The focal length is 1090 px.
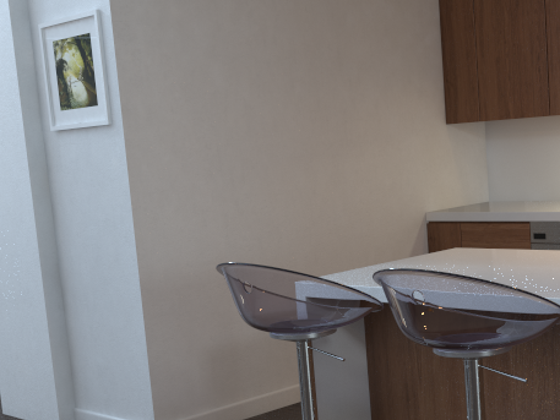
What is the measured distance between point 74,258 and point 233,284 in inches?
87.2

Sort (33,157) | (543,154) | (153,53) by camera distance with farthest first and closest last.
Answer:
(543,154) → (33,157) → (153,53)

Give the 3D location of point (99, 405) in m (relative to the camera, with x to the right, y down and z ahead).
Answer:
(-0.89, 0.96, 5.29)

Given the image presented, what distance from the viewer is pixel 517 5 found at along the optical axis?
593 cm

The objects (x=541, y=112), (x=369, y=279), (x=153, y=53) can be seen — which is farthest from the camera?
(x=541, y=112)

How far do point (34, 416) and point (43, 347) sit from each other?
429 millimetres

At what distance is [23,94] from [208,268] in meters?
1.23

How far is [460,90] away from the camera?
247 inches

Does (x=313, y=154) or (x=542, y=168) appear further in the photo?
(x=542, y=168)

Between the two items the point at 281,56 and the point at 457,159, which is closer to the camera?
the point at 281,56

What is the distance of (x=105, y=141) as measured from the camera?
4.97 m

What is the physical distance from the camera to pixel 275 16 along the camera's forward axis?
5.47 metres

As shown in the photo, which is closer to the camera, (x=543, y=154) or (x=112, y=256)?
(x=112, y=256)

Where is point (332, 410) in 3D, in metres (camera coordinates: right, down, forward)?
(0.19, 0.72, 3.86)

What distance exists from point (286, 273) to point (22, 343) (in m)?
2.87

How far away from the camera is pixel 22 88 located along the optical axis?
209 inches

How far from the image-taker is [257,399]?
5.36 metres

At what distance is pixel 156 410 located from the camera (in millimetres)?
4960

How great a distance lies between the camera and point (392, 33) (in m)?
6.06

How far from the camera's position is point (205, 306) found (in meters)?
5.16

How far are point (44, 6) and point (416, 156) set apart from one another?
2.21 m

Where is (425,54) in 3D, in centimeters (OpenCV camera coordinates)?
(82, -87, 624)

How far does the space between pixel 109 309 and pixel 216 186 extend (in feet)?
2.53
